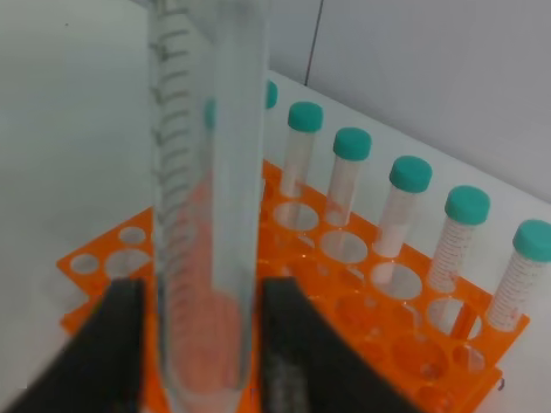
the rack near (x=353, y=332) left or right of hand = right
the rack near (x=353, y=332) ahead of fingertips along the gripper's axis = 0.202 m
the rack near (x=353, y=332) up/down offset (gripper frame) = down 0.153 m
